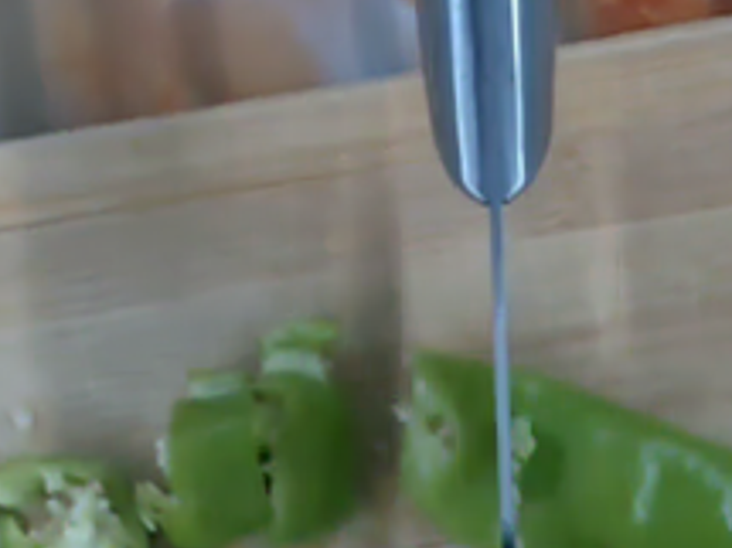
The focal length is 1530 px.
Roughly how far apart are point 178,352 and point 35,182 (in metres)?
0.05

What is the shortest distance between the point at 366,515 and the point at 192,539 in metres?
0.04

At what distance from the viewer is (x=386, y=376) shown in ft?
1.07

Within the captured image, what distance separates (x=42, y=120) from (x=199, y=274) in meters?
0.05

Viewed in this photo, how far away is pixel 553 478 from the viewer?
1.004 feet

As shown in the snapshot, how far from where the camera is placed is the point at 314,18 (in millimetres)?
342

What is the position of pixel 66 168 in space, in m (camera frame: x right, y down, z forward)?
(-0.063, -0.023, 0.335)

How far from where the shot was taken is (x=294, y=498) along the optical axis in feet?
1.03

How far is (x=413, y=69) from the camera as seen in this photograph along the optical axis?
0.34 m

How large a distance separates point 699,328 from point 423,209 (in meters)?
0.06

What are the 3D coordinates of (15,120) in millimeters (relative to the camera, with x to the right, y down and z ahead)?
(-78, -34, 352)

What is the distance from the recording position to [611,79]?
1.042 ft

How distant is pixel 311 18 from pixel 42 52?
0.06m

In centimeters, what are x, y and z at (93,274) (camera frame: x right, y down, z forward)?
(-5.7, 0.0, 33.5)

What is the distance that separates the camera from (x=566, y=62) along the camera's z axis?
1.045ft

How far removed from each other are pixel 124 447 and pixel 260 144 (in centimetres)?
7.0

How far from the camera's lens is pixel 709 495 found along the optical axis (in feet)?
0.96

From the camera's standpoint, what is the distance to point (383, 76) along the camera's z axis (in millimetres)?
340
